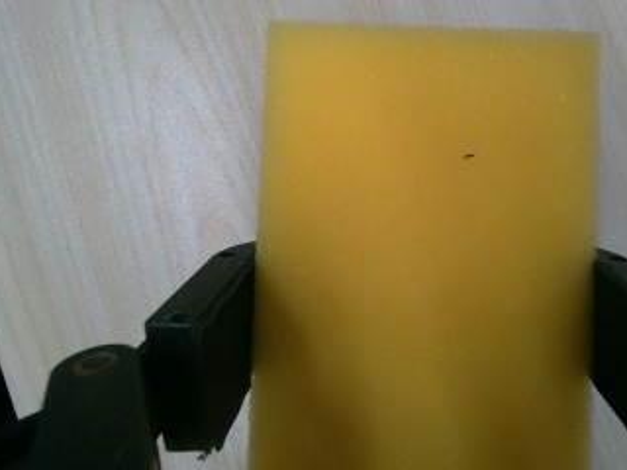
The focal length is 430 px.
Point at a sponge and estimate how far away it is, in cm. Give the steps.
Location: (428, 243)
Endpoints: (259, 246), (590, 255)
Span in pixels = sqrt((590 - 259)**2 + (255 - 246)**2) = 331 px
True span ~ 5.9 cm
Depth = focal length * true span / span in pixels = 430 * 5.9 / 331 = 7.7 cm
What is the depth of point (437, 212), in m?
0.07
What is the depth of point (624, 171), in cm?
11.8
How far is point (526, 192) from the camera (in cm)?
7.3
